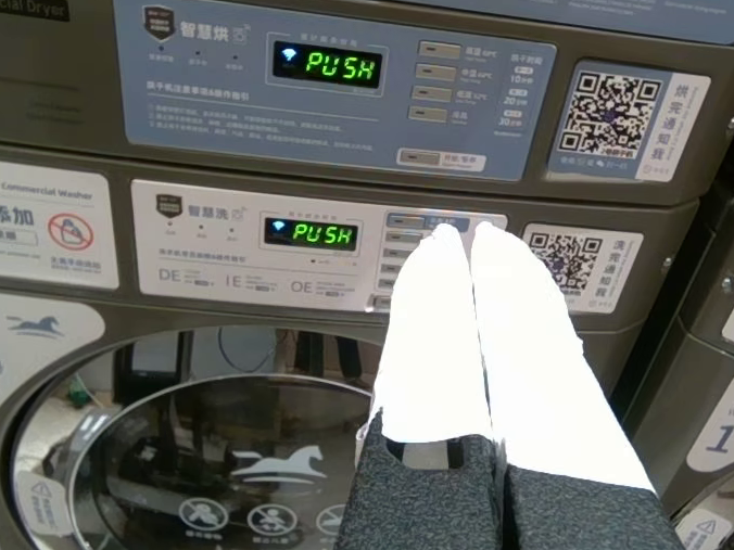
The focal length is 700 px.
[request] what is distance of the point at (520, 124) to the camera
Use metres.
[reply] 0.491 metres.
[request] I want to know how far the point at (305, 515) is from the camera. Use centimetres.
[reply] 78.5 centimetres.
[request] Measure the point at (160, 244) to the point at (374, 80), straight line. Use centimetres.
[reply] 20.8 centimetres.
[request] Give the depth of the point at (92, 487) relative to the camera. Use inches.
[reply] 29.3 inches.
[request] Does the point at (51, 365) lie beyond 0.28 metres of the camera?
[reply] Yes.
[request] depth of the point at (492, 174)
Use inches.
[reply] 20.3 inches.
